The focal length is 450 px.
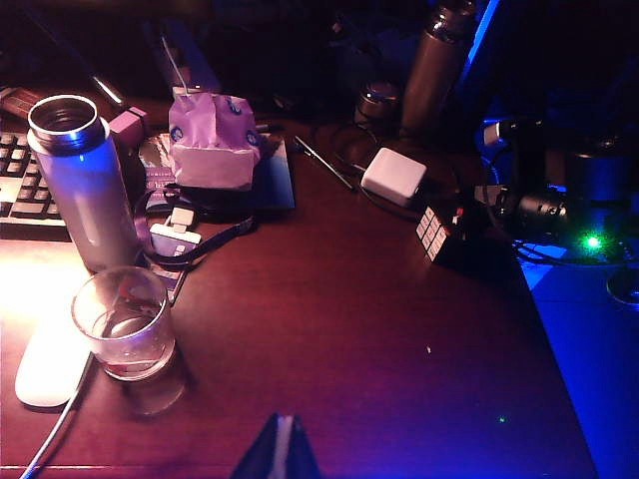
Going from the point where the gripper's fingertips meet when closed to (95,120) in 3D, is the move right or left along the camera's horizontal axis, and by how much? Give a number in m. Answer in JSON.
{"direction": "left", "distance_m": 0.193}

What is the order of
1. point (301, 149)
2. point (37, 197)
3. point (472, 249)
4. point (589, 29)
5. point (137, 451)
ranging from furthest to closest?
point (589, 29) > point (301, 149) > point (472, 249) > point (37, 197) > point (137, 451)

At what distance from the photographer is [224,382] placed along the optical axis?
46.7 centimetres

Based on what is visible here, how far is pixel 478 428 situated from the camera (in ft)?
1.56

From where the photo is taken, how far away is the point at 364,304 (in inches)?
21.71

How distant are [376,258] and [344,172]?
168 millimetres

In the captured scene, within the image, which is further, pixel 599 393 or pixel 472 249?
pixel 599 393

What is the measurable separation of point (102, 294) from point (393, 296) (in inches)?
12.87

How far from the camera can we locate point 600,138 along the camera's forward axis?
1.364 ft

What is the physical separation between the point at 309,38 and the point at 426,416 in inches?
28.89

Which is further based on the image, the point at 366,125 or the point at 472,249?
the point at 366,125

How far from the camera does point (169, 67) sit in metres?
0.70

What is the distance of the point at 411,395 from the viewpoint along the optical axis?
48.8 centimetres

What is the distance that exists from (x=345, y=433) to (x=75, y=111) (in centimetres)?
39.6

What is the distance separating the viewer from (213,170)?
0.58 metres

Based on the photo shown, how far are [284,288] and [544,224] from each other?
297mm

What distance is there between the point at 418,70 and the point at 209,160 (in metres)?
0.34

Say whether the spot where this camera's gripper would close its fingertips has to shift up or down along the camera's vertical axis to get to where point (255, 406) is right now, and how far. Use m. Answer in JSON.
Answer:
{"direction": "down", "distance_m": 0.129}

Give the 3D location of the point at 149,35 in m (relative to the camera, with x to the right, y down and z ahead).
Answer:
(-0.269, -0.310, 0.687)

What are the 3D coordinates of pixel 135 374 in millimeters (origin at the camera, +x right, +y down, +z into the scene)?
(-186, 130, 440)

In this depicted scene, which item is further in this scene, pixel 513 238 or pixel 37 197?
pixel 37 197

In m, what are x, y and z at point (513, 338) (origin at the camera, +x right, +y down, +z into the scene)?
(0.225, 0.119, 0.553)

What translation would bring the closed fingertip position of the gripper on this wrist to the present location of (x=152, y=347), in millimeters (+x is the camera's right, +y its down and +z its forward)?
(-155, 63, 331)

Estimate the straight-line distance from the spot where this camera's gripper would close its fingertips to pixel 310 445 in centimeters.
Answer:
38.2

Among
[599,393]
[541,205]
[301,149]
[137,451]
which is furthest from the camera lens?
[599,393]

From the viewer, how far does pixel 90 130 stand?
0.39 meters

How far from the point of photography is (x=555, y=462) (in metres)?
0.46
